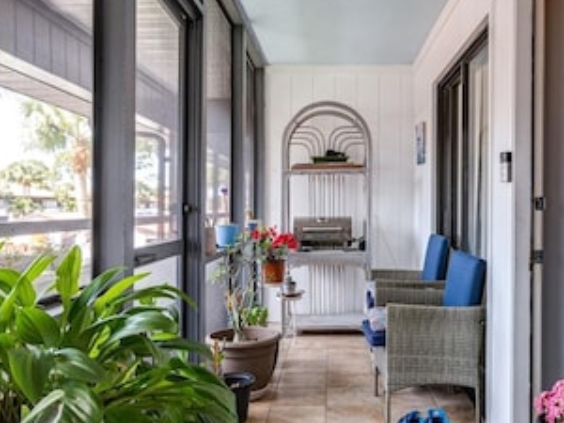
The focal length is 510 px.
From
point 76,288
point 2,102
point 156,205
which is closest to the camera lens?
point 76,288

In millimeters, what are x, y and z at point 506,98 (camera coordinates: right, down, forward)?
(1046, -524, 2241)

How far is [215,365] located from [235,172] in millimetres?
1660

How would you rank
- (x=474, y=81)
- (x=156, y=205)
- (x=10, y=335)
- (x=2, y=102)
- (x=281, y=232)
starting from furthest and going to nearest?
(x=281, y=232), (x=474, y=81), (x=156, y=205), (x=2, y=102), (x=10, y=335)

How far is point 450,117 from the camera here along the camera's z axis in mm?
3805

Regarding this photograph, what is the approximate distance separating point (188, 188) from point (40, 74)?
3.80 ft

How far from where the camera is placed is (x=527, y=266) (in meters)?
2.09

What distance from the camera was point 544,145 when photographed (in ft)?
7.11

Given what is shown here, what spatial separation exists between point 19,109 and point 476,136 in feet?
8.12

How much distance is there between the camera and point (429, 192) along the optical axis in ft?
13.2

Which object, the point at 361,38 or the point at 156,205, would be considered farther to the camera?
the point at 361,38

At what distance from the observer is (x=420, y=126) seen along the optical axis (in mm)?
4467

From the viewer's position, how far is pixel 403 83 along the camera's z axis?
15.8 feet

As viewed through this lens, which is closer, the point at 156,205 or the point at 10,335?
the point at 10,335

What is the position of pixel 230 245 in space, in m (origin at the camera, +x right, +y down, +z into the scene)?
(-0.29, 0.21, 3.30)

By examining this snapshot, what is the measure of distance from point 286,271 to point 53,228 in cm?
258

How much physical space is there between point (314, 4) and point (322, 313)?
2.68m

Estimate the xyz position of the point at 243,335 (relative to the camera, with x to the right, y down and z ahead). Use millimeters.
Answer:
(-198, 737, 3131)

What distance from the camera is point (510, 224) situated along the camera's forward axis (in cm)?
214

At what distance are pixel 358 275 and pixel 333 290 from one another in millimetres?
271

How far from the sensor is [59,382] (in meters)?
0.75

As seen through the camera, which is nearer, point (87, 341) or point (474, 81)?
point (87, 341)

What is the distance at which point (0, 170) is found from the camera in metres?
1.46
